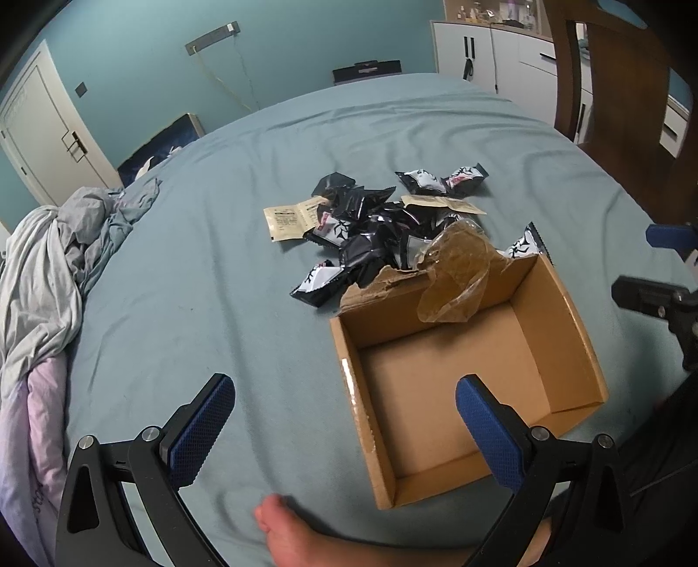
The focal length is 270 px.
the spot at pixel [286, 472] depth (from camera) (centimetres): 19
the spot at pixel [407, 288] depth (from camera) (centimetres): 17
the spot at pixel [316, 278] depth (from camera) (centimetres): 25
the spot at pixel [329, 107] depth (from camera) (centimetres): 57
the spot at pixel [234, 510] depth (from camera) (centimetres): 18
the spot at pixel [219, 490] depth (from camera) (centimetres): 19
